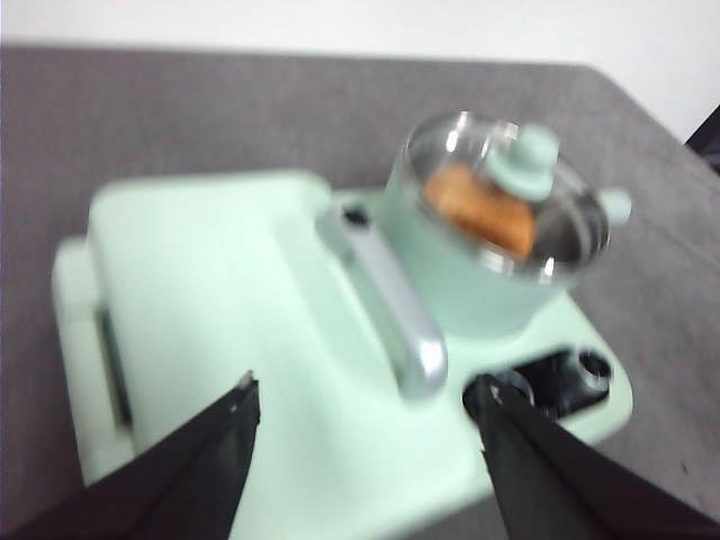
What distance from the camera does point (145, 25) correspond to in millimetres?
562

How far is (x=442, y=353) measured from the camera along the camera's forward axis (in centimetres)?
27.8

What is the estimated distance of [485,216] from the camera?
0.35 metres

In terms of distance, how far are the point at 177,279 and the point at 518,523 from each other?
24.6 cm

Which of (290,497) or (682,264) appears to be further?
(682,264)

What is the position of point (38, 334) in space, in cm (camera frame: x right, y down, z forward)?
(-21.7, 4.2, 33.8)

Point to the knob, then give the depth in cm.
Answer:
(524, 161), 32.9 cm

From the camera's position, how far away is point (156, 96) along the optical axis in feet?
1.73

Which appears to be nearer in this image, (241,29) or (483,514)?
(483,514)

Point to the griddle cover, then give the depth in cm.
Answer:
(214, 293), 29.7 cm

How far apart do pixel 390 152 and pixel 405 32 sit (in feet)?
0.81

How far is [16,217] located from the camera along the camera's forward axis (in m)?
0.39

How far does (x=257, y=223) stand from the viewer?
34.1 centimetres

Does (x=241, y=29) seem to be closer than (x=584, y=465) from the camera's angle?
No

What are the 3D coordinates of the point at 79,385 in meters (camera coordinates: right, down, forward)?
(-0.146, 0.058, 0.259)

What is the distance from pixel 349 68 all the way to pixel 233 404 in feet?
2.15

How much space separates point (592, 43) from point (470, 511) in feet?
2.92

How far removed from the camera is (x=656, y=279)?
1.974 ft

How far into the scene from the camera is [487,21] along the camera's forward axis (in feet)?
2.57
